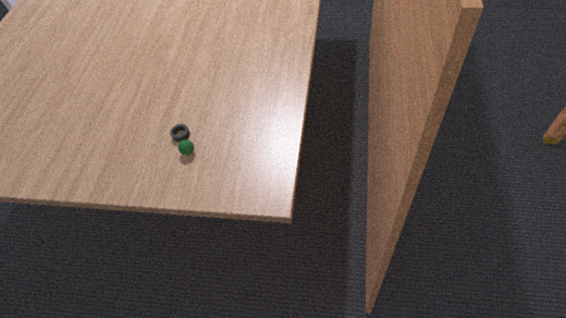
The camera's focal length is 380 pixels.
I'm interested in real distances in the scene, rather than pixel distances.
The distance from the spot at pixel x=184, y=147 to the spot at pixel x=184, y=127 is 8.3 centimeters.
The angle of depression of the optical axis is 55 deg.
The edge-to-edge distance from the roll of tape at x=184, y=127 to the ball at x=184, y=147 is 2.1 centimeters.
